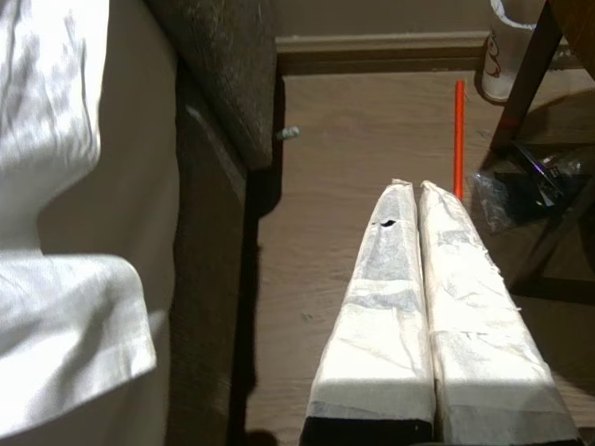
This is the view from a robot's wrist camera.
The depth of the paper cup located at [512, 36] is 0.682 meters.
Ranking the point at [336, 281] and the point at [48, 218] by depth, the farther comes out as the point at [336, 281].
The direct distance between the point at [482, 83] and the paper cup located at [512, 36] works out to 0.174 meters.
